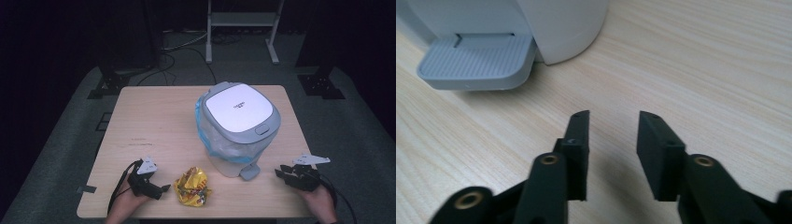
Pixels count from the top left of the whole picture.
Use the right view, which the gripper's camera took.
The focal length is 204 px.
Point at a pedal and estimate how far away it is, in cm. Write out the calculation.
Position in the image: (474, 60)
Opposite edges: (421, 61), (533, 61)
Span in the image = 533 - 421 = 112 px
Actual span ~ 6.9 cm
Distance from the camera = focal length * actual span / span in the image = 204 * 6.9 / 112 = 12.6 cm
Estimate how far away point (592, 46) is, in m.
0.169
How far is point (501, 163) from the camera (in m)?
0.125
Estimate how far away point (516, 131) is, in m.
0.135
